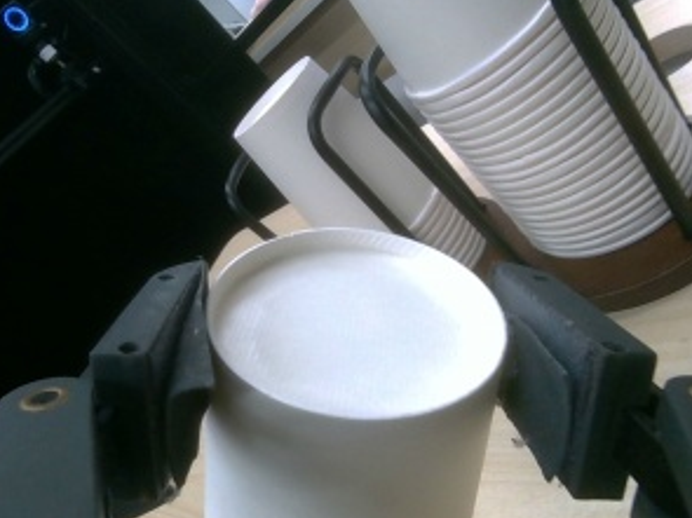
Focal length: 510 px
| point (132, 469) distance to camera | 6.7cm |
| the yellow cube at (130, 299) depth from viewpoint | yellow cube not found |
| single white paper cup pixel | (350, 392) |
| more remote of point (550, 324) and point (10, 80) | point (10, 80) |
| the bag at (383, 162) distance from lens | not in this picture |
